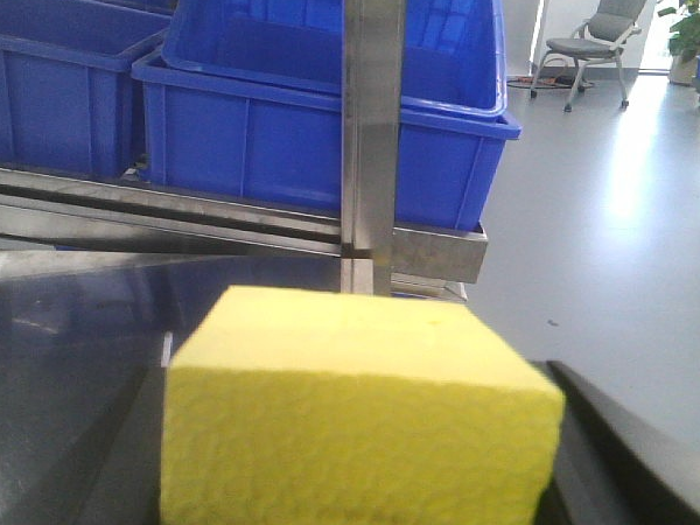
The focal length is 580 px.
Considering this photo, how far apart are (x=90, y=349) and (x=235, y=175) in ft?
0.936

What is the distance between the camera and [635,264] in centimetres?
204.4

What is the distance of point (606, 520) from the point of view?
77 mm

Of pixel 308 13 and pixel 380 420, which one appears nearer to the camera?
pixel 380 420

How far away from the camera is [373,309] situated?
10.6cm

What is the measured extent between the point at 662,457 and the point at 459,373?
3.0 centimetres

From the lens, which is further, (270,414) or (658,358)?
(658,358)

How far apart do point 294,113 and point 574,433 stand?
24.64 inches

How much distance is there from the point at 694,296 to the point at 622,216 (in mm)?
570

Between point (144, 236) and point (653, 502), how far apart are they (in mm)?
691

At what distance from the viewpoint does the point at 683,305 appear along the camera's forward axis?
183.9 centimetres

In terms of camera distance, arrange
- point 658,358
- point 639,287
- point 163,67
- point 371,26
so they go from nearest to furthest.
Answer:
point 371,26
point 163,67
point 658,358
point 639,287

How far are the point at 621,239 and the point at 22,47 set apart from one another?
2.072 m

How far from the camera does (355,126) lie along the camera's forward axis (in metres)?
0.620

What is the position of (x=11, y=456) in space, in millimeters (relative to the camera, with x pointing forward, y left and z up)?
(422, 242, -139)

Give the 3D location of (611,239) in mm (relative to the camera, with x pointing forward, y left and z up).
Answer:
(2192, -981, 86)

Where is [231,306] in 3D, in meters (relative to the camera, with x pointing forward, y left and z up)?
(0.103, 0.021, -0.008)

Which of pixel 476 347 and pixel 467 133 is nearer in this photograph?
pixel 476 347

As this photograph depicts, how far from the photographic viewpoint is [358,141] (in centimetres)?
62.8

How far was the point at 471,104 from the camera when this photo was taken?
0.808 metres

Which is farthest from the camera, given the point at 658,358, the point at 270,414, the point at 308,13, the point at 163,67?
the point at 658,358

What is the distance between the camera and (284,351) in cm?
8.1

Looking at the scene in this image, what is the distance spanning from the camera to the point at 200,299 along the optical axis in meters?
0.600
